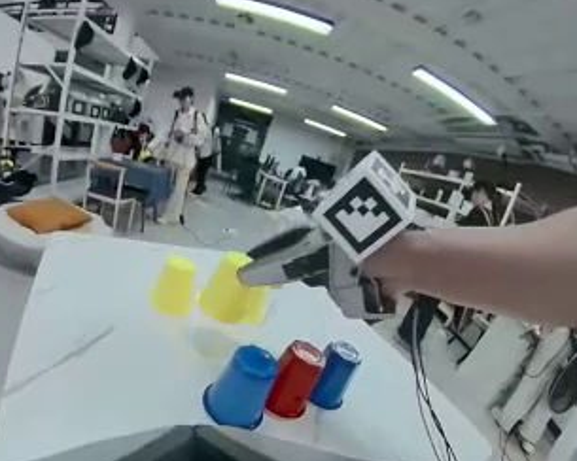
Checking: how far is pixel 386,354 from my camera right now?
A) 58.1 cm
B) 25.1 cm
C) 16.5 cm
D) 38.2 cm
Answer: A)
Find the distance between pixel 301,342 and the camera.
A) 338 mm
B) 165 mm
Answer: A)
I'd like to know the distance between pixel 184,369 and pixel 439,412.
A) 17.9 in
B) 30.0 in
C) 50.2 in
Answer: A)
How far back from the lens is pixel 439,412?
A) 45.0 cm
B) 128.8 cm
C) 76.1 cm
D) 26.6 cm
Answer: A)
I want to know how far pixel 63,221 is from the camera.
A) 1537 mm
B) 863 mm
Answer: A)
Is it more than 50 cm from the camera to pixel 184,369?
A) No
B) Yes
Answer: A)
